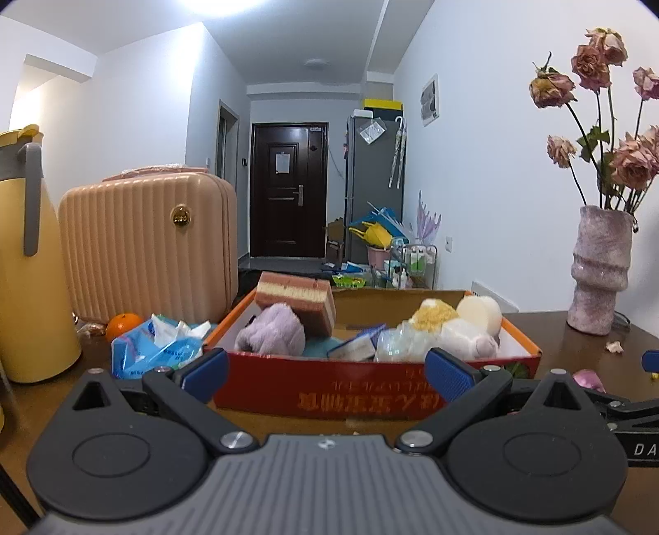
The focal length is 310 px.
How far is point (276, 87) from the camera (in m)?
3.858
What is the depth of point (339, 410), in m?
0.262
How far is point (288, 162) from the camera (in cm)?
442.6
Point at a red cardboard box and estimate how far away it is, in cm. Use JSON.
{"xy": [278, 385], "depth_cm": 25.6}
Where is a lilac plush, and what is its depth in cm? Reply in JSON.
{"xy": [275, 331], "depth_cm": 25.8}
